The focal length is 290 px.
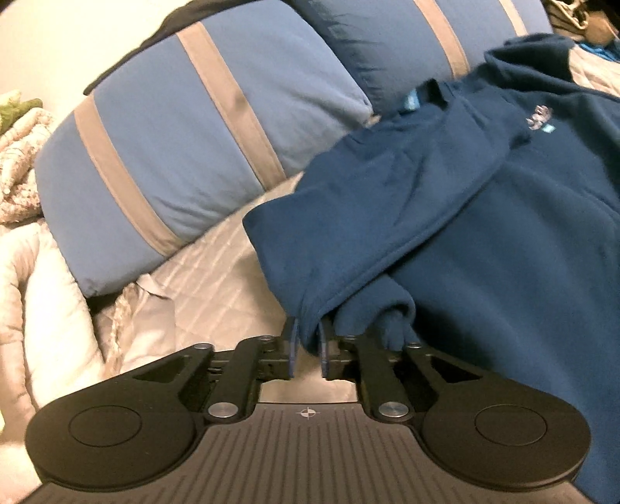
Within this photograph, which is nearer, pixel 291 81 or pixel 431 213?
pixel 431 213

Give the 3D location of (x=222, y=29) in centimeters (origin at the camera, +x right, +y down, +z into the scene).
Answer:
(-11.8, -31.6, 29.0)

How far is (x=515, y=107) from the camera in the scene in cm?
23.8

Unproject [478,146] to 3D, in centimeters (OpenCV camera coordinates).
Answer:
(15.5, -10.2, 21.4)

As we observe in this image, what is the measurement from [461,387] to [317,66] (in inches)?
15.39

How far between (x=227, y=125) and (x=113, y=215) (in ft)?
0.641

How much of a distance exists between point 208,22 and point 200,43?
1.64 inches

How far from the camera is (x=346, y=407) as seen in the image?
62 mm

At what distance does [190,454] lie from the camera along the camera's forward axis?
0.143 feet

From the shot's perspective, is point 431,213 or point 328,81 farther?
point 328,81

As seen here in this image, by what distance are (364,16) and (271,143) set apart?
0.242 m

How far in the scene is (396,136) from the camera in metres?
0.292

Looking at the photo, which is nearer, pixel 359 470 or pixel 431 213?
pixel 359 470

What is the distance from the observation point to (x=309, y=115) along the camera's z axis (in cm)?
34.1

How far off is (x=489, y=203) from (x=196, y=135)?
329mm

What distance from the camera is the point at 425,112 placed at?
30.5 cm

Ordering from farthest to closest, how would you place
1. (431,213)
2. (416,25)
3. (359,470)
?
(416,25) > (431,213) > (359,470)

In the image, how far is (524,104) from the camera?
0.780ft

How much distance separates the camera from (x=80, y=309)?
0.311 metres

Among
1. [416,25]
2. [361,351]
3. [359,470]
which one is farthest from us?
[416,25]

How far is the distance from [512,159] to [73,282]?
1.821 ft

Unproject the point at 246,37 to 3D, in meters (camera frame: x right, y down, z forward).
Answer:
(-0.083, -0.299, 0.298)

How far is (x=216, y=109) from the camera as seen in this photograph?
0.316 m
